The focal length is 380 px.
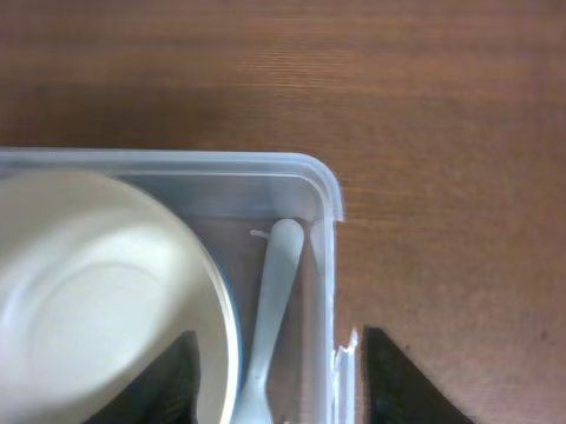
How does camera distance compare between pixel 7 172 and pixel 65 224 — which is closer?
pixel 7 172

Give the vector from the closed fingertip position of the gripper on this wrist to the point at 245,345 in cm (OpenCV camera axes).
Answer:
(-2.0, 5.0, 14.7)

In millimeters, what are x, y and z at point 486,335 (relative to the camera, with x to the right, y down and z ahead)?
(126, 77, 240)

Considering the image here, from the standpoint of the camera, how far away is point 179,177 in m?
0.177

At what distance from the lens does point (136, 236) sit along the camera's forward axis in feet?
0.700

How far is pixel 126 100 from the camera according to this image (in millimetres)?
280

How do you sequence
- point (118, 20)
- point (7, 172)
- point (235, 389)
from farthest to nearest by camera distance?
point (118, 20)
point (7, 172)
point (235, 389)

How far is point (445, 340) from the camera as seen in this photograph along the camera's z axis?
0.240m

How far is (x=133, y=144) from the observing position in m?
0.273

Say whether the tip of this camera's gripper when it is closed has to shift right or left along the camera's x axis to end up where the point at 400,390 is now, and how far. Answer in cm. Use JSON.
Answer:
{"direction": "right", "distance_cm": 2.3}

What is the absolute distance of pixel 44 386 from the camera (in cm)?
20.8

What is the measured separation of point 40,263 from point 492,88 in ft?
1.040

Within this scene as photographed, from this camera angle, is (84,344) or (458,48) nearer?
(84,344)

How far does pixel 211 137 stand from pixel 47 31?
0.543 feet

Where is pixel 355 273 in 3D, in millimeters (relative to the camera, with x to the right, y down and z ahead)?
(47, 40, 250)

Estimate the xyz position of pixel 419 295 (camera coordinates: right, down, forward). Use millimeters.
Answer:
(87, 53, 246)

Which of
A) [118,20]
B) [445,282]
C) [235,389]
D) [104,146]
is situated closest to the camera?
[235,389]

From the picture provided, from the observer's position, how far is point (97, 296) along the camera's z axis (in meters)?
0.222

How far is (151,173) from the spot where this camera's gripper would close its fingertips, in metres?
0.109

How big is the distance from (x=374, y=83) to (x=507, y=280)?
16.0 cm

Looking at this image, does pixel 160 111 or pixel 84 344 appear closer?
pixel 84 344

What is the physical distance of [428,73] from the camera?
27.7 centimetres

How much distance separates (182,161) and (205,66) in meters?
0.148

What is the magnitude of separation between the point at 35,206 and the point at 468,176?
26.1cm

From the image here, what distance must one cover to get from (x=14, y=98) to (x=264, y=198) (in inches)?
8.72

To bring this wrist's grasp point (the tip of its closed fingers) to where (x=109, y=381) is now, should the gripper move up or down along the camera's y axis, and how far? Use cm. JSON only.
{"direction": "down", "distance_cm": 6.1}

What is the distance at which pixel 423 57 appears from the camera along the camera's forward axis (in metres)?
0.280
